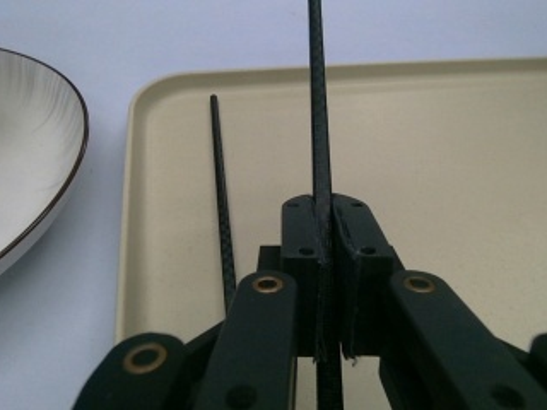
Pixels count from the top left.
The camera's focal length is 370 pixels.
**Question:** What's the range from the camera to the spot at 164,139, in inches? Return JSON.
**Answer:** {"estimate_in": 8.1}

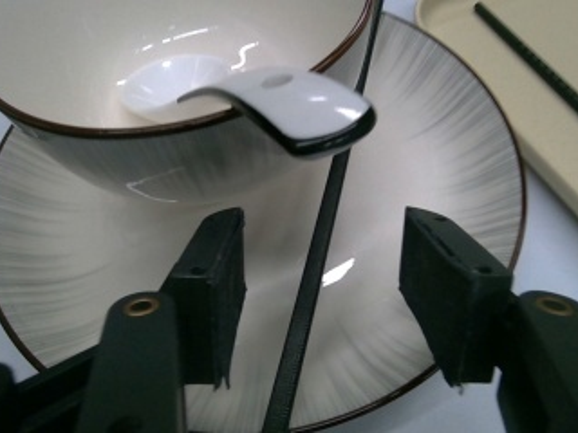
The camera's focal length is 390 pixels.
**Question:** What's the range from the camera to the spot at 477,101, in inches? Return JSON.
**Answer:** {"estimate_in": 5.8}

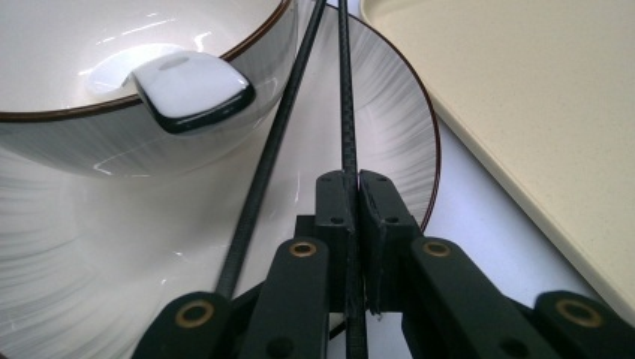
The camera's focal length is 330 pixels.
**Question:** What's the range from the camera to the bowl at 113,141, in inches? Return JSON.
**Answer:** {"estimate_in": 3.2}

